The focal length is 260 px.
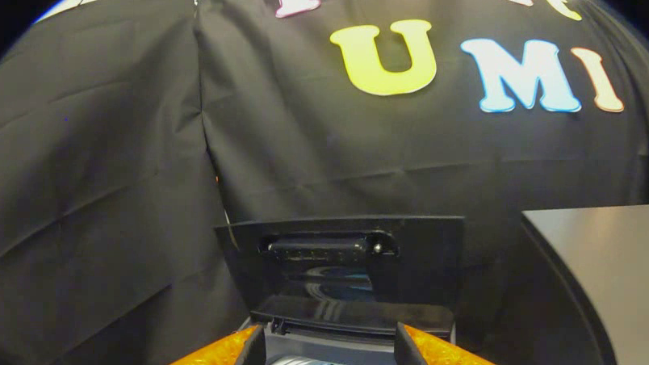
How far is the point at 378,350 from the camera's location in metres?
0.295

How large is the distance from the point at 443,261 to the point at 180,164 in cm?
76.7

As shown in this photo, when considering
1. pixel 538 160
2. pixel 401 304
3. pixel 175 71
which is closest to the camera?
pixel 401 304

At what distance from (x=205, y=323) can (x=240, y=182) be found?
54.2 centimetres

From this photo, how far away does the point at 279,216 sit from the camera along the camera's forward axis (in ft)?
2.822

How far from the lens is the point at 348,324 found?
1.132 feet

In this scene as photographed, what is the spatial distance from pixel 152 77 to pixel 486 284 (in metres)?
1.442

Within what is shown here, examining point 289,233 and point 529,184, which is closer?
point 289,233

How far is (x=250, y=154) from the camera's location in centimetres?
82.5

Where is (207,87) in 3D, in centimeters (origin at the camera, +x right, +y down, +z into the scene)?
(-40.0, -39.7, 80.7)

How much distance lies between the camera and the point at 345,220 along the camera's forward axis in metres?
0.310

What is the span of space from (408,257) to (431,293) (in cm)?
7.1

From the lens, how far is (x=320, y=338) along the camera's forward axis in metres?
0.346

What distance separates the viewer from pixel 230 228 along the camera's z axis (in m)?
0.375

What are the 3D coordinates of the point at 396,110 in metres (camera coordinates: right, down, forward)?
(0.217, -0.263, 0.773)

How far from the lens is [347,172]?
2.752ft

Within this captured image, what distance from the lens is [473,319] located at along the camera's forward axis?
31.81 inches

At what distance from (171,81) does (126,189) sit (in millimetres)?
440

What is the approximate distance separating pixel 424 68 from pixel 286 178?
597 millimetres

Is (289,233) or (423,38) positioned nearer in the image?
(289,233)

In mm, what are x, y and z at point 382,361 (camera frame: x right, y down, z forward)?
(83, 290, 289)

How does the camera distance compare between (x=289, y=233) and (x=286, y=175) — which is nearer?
(x=289, y=233)

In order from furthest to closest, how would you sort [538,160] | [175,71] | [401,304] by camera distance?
[175,71]
[538,160]
[401,304]
